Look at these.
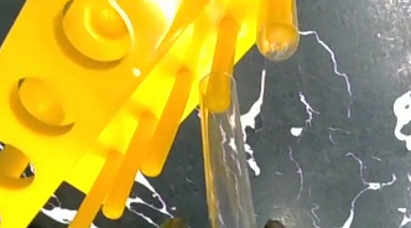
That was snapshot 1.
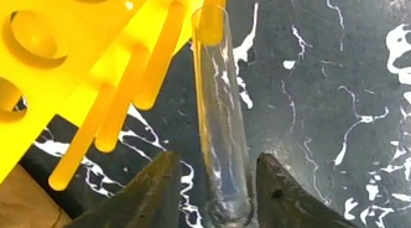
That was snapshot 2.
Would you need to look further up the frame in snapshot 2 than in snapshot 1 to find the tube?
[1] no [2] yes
[2] yes
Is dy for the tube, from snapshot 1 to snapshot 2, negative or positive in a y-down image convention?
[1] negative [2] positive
[1] negative
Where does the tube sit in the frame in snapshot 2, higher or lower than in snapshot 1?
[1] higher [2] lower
[1] higher
